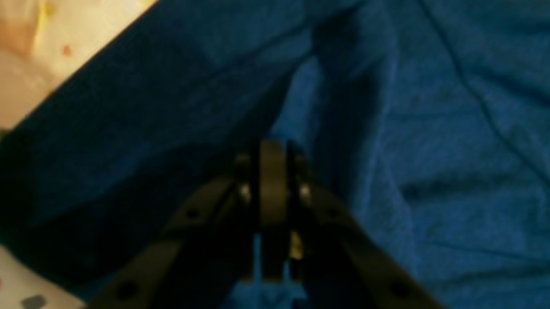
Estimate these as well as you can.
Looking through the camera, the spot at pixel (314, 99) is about 15.4 cm away.
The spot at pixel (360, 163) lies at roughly 15.3 cm from the camera.
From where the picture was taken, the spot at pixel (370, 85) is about 15.6 cm away.
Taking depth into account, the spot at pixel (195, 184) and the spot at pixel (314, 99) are 6.5 cm apart.
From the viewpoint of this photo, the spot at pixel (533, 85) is 18.2 cm away.
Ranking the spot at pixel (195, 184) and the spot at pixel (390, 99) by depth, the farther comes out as the spot at pixel (390, 99).
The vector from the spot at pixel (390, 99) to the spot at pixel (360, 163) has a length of 3.4 cm.
